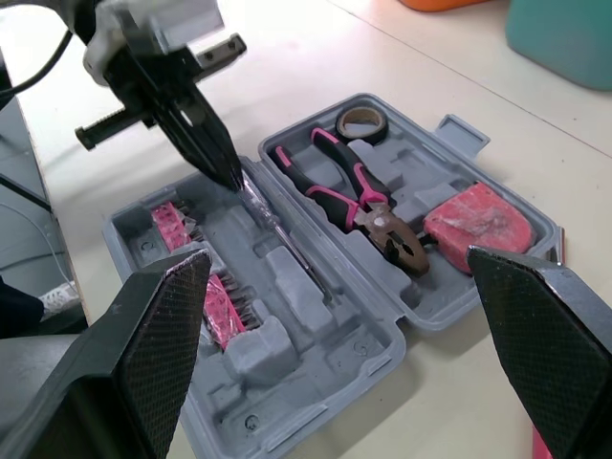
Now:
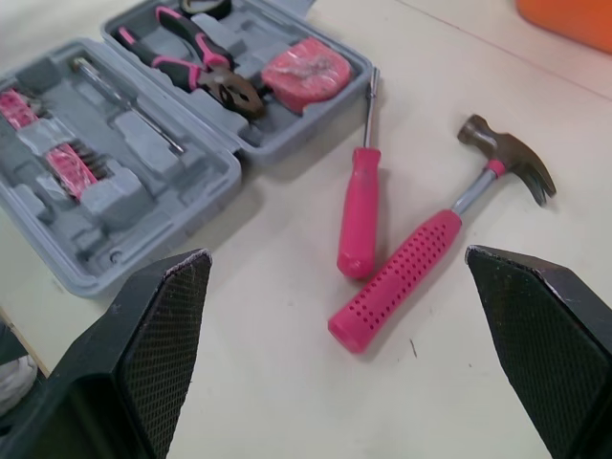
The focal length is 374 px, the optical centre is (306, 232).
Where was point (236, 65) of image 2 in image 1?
[394, 202]
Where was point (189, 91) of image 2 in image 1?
[346, 231]
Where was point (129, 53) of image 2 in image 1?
[284, 176]
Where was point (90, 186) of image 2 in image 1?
[237, 335]
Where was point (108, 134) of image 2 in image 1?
[255, 265]
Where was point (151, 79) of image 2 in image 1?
[306, 212]
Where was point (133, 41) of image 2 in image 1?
[289, 164]
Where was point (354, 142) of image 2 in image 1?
hidden
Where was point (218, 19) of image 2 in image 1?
[373, 145]
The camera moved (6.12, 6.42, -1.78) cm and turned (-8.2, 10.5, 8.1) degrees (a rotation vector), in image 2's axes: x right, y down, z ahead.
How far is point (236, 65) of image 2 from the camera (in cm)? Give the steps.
Same point in image 1: (394, 202)
Lens distortion: small
Corrected for the turn = (394, 202) rotated by (8.2, -10.5, -8.1) degrees = (316, 141)
Parallax in x = 316 - 236 = 80 px
Pixels from centre = 316 - 306 = 10 px
Depth = (focal length * move right - pixels from centre * move ahead) / parallax = (374 * 6.12 - 10 * (-1.78)) / 80 = (2288.88 - (-17.8)) / 80 = 2306.68 / 80 = 28.8 cm
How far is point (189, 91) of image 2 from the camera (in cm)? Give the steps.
Same point in image 1: (346, 231)
Lens distortion: small
Corrected for the turn = (346, 231) rotated by (8.2, -10.5, -8.1) degrees = (273, 176)
Parallax in y = 176 - 91 = 85 px
Pixels from centre = 176 - 232 = -56 px
Depth = (focal length * move down - pixels from centre * move ahead) / parallax = (374 * 6.42 - (-56) * (-1.78)) / 85 = (2401.08 - 99.68) / 85 = 2301.4 / 85 = 27.1 cm
